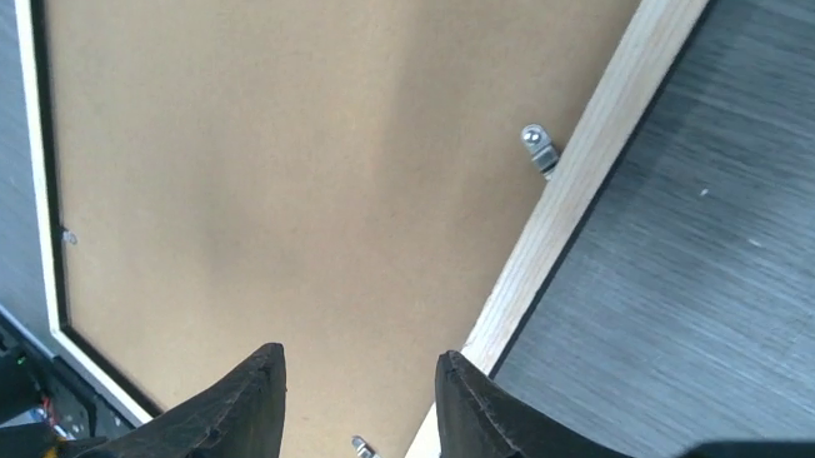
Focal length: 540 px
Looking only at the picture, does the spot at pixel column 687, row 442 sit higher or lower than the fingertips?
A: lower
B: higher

A

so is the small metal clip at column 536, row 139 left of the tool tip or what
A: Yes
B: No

B

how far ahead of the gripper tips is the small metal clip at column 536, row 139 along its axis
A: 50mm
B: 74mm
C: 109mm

B

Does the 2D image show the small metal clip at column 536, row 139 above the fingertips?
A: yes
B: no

A

